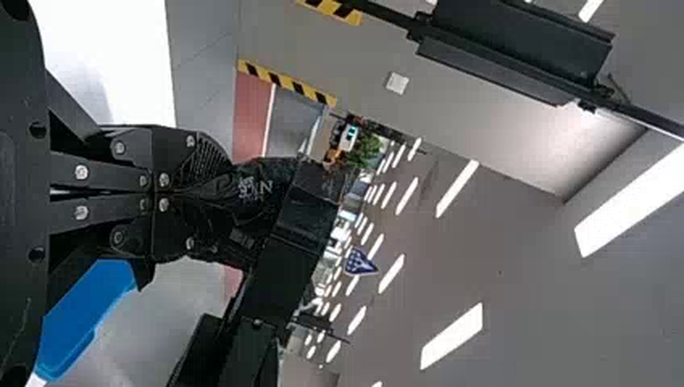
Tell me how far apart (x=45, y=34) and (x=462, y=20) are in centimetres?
141.1

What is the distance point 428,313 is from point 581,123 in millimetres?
2783

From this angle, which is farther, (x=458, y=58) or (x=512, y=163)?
(x=512, y=163)

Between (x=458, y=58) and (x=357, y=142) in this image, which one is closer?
(x=458, y=58)

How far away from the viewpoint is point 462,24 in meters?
1.404

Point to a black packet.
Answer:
(266, 199)

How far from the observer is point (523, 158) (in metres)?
2.502

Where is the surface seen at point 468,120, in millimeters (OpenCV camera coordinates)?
(878, -502, 2422)

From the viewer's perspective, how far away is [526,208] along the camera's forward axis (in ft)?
10.203

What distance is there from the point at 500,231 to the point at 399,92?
71.95 inches

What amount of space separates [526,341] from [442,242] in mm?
2270

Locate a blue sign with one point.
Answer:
(360, 263)

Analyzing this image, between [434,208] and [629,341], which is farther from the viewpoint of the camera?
[434,208]

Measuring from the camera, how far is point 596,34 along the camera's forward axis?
1371 millimetres

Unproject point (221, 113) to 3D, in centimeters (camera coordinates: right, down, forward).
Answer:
(-97.2, -63.5, 280.9)

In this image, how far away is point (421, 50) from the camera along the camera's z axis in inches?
62.32

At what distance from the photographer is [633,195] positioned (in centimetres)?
203.3

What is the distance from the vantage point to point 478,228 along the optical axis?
3838 mm

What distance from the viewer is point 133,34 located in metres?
0.478
